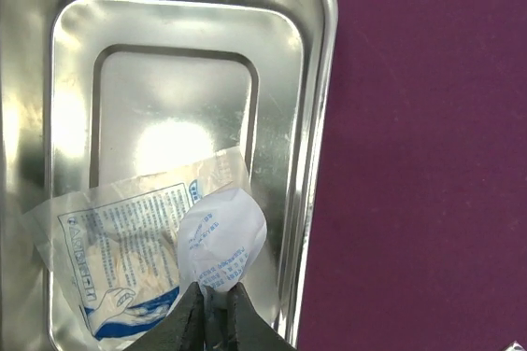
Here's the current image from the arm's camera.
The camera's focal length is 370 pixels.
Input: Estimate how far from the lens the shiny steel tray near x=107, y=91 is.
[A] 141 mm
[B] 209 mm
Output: B
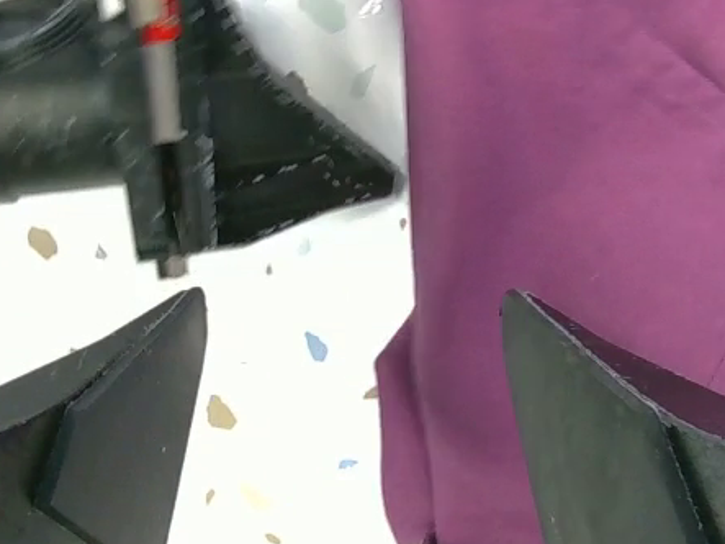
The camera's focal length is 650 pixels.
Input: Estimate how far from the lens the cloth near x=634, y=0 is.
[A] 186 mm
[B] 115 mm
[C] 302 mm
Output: A
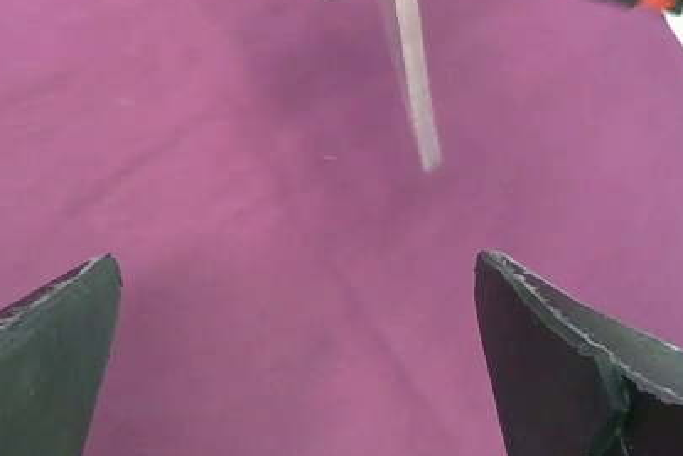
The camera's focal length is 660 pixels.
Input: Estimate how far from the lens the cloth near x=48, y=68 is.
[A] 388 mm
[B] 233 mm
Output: B
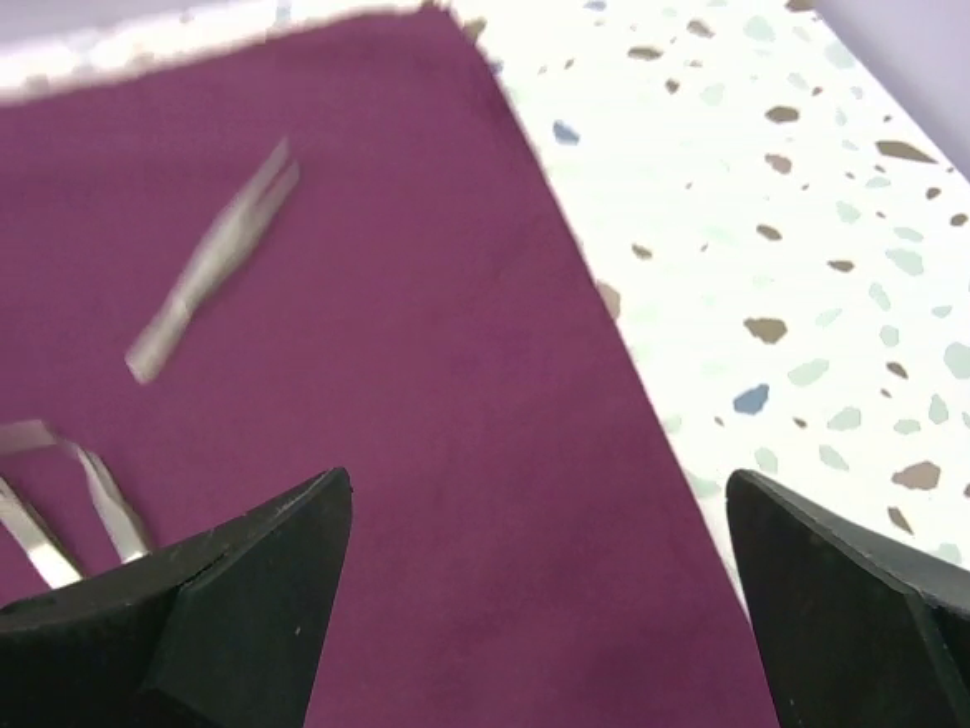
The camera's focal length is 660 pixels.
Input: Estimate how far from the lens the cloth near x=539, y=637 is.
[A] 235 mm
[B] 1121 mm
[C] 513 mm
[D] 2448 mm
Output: A
